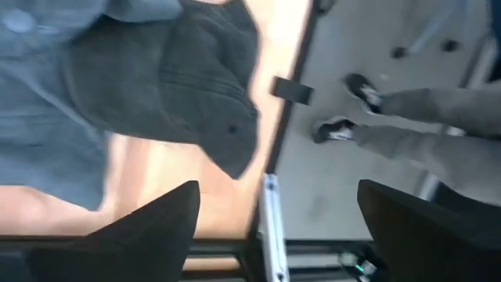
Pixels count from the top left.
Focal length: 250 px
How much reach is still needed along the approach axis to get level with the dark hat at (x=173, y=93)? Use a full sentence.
The remaining forward travel before the fingers are even with the dark hat at (x=173, y=93) is 148 mm.
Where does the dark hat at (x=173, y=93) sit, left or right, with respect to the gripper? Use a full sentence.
Measured against the claw, the dark hat at (x=173, y=93) lies left.
